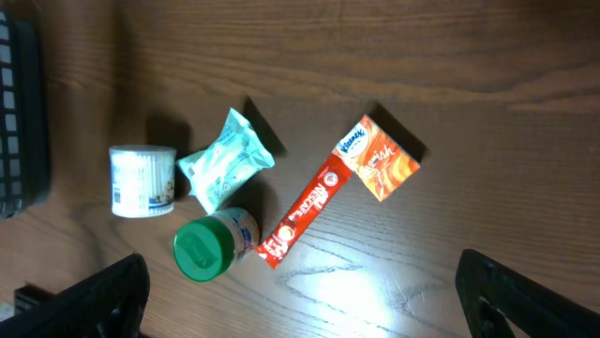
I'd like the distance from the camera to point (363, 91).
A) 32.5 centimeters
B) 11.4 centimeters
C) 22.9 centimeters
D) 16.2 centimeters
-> A) 32.5 centimeters
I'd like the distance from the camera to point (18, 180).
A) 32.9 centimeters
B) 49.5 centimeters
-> B) 49.5 centimeters
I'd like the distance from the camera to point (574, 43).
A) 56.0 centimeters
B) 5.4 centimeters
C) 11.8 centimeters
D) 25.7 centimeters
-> D) 25.7 centimeters
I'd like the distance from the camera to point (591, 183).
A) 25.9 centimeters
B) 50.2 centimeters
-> A) 25.9 centimeters
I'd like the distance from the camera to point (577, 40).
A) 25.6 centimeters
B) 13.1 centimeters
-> A) 25.6 centimeters
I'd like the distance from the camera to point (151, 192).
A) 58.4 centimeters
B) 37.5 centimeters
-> B) 37.5 centimeters
